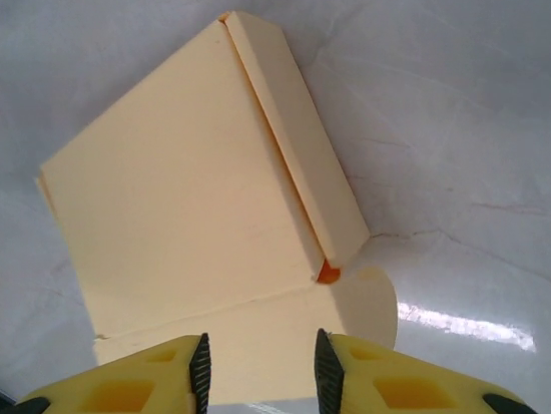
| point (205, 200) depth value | 16 cm. |
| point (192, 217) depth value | 16 cm. |
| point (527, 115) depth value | 14 cm. |
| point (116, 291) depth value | 19 cm. |
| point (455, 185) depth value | 16 cm. |
